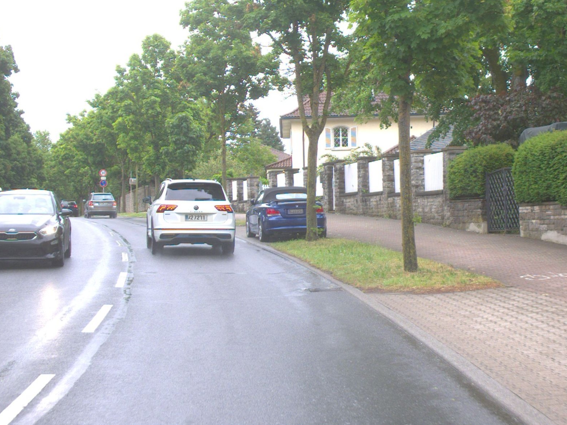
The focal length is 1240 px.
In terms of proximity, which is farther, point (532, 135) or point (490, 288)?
point (532, 135)

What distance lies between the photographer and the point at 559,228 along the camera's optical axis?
85.1 feet

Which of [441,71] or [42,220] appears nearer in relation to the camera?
[441,71]

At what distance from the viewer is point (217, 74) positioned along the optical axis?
1743 inches

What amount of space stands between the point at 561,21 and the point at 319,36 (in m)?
6.81

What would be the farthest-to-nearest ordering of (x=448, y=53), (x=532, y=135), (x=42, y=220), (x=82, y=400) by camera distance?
(x=532, y=135)
(x=42, y=220)
(x=448, y=53)
(x=82, y=400)

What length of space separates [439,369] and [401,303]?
200 inches

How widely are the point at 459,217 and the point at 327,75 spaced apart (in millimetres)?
6672

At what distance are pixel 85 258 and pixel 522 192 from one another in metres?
11.8

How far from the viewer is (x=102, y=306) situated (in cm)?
1544

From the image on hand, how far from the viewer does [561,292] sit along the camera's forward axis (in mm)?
15052

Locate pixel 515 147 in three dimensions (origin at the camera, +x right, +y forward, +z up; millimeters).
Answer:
(5755, 30645, 1594)

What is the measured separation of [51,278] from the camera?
64.7 ft

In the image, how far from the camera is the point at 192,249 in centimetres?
2704

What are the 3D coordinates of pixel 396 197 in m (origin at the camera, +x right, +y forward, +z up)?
(3.70, 40.40, 0.49)

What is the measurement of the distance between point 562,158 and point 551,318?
1273cm

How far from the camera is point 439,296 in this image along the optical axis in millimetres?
16058

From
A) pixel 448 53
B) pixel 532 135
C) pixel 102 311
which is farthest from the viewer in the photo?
pixel 532 135

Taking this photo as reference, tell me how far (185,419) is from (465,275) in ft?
32.5

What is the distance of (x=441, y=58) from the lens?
19.0m

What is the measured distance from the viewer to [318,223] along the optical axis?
29128 mm

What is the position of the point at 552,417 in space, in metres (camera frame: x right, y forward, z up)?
(1.75, 8.00, -1.32)

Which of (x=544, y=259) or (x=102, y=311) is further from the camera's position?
(x=544, y=259)
